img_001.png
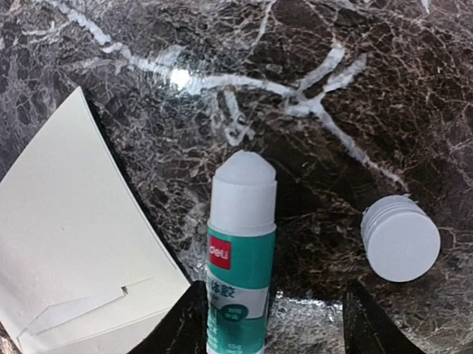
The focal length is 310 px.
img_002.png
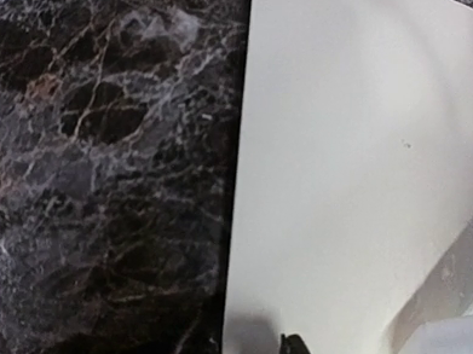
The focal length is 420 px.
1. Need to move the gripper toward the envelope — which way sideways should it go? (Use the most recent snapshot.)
Right
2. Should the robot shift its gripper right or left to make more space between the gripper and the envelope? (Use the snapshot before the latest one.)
Right
